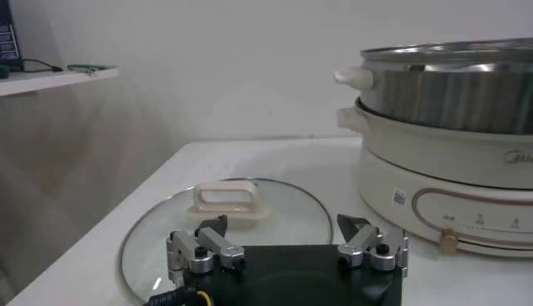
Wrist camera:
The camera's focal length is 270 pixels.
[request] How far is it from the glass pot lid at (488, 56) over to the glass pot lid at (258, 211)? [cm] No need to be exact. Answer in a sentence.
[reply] My estimate is 29 centimetres.
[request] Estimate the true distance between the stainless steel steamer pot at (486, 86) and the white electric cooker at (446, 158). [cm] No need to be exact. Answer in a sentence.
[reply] My estimate is 8 centimetres.
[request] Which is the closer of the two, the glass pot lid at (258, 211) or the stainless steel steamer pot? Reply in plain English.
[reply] The stainless steel steamer pot, by the look of it.
